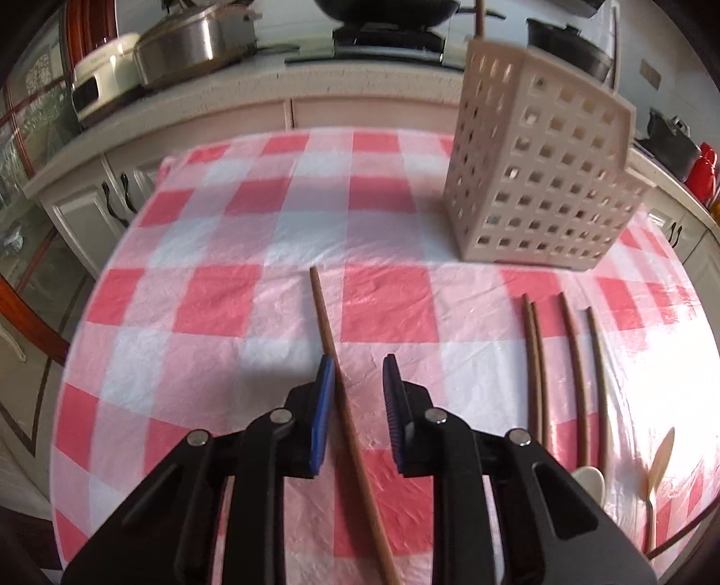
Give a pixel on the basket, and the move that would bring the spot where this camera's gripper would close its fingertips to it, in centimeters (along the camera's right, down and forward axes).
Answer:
(540, 180), offset (10.5, -10.1, -0.6)

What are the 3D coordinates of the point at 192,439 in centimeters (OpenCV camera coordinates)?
(-4.9, 4.2, 6.3)

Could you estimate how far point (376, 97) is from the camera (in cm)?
28.4

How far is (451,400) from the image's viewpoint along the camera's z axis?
0.432 ft

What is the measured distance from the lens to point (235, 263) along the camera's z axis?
18.4 centimetres

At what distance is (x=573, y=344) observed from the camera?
0.14 metres

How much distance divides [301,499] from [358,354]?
0.269 feet

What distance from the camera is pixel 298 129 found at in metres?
0.33

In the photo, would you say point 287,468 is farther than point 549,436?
No

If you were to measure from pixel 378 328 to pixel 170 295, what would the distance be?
148 mm

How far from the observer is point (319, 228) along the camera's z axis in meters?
0.20

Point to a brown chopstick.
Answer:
[322, 311]

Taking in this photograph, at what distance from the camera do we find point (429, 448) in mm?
71

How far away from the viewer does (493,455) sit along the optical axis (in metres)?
0.07

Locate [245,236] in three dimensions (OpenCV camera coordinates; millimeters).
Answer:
(-88, -46, 200)

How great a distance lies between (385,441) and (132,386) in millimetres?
158

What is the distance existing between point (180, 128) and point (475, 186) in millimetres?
405

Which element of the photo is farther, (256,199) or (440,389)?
(256,199)

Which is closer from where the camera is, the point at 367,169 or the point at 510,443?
the point at 510,443
